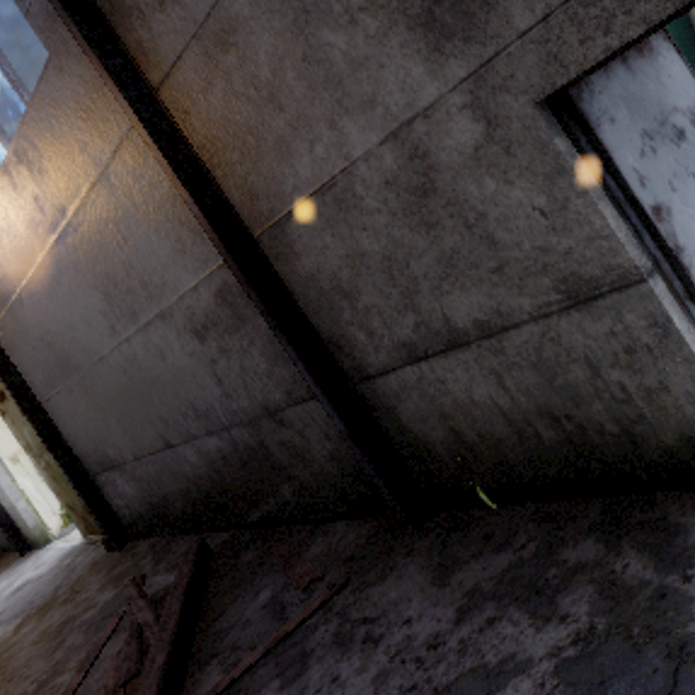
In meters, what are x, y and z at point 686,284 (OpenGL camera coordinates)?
(1.71, 0.32, -3.74)

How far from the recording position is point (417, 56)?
3818 millimetres

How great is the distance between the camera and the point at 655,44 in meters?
4.05

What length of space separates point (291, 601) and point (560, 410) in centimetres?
306

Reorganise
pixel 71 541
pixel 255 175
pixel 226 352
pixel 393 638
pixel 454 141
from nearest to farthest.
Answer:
pixel 454 141, pixel 393 638, pixel 255 175, pixel 226 352, pixel 71 541

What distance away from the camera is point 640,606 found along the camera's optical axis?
3.77 m

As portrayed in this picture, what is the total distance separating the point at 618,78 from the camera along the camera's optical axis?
3800mm

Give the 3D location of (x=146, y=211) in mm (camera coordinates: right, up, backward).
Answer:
(-1735, 1235, -6902)

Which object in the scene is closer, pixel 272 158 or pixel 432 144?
pixel 432 144

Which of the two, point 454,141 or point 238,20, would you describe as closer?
point 454,141

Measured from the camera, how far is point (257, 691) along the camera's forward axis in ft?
18.7

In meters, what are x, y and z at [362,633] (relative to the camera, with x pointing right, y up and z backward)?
(0.13, -1.74, -5.41)

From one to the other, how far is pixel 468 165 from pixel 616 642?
235 centimetres

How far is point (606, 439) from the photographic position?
4.49 meters

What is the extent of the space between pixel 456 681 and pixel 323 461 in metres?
3.04

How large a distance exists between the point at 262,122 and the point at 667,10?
291 cm

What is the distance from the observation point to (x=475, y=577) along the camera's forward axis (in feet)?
16.5

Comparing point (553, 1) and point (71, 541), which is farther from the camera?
point (71, 541)

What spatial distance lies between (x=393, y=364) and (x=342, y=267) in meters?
0.78

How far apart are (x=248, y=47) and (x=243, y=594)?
16.1 feet

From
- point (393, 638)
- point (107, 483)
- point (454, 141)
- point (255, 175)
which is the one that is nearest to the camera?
point (454, 141)

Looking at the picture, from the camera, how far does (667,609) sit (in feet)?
11.9

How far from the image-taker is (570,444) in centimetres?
473
